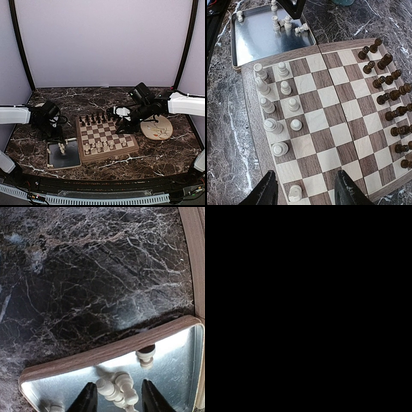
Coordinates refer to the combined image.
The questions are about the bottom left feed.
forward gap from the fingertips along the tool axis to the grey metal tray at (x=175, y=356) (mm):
40
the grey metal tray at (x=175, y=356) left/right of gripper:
right
